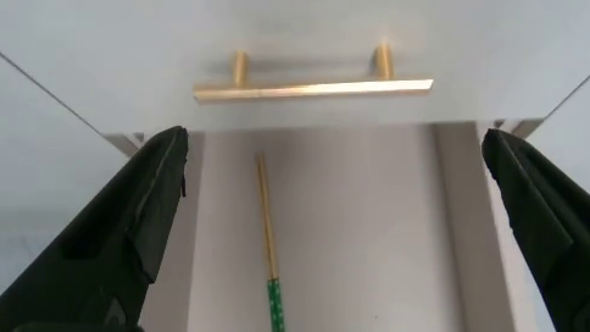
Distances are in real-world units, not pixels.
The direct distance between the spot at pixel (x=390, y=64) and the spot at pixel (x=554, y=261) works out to 18.9 cm.
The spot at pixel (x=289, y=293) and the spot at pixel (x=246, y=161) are 17.6 cm apart.
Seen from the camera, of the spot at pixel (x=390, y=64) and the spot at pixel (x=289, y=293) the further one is the spot at pixel (x=289, y=293).
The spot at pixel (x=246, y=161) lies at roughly 53.3 cm from the camera.
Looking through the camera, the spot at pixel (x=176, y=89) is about 28.0 cm away.
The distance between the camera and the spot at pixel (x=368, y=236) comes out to 48.2 cm.
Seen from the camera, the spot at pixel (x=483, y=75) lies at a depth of 28.2 cm.
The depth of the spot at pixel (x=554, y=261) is 8.6 cm.
